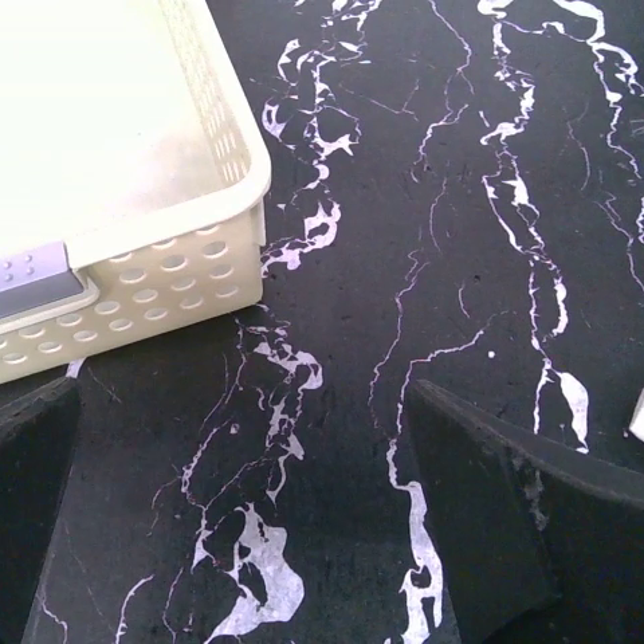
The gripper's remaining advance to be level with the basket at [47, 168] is 0.16 metres.
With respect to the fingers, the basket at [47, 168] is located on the left.
